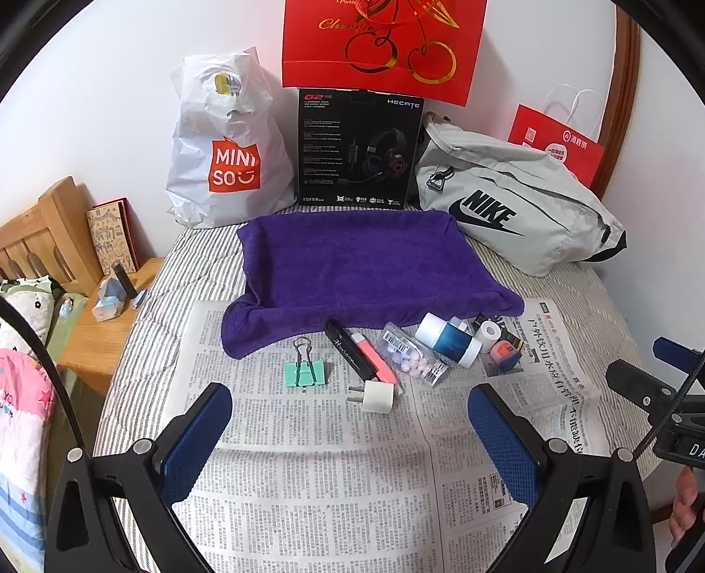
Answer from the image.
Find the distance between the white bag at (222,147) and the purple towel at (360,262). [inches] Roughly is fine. Approx. 11 in.
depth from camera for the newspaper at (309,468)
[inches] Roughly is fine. Approx. 8 in.
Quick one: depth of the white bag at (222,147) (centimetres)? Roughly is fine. Approx. 37 cm.
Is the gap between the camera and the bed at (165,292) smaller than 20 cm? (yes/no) No.
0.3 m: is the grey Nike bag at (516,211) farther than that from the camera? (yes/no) Yes.
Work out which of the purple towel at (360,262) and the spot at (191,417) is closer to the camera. The spot at (191,417).
